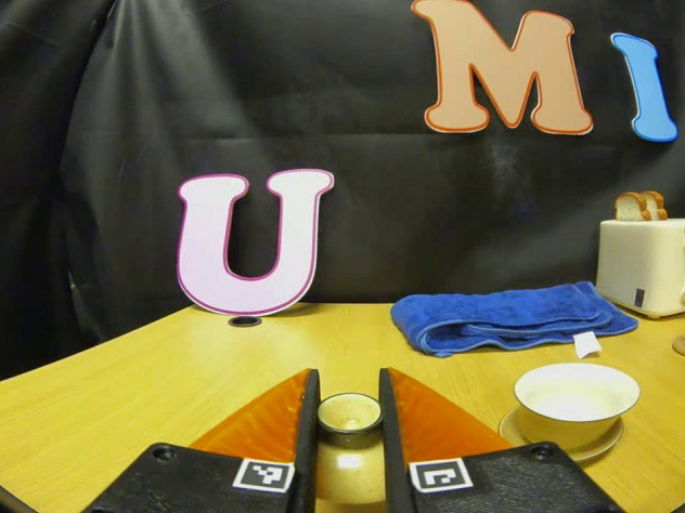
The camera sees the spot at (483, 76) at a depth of 505 mm.
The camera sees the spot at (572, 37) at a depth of 451 mm.
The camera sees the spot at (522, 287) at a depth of 594 mm.
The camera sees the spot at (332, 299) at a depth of 648 mm.
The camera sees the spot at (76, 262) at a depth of 625 mm.
